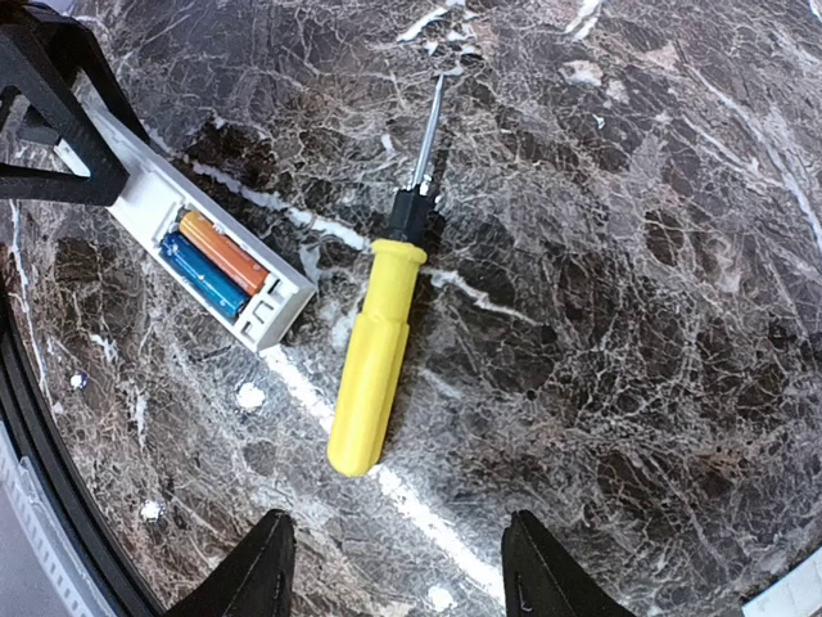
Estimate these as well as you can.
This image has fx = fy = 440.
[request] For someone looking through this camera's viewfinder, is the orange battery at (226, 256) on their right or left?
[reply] Left.
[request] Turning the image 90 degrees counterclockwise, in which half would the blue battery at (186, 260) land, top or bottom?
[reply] Bottom.
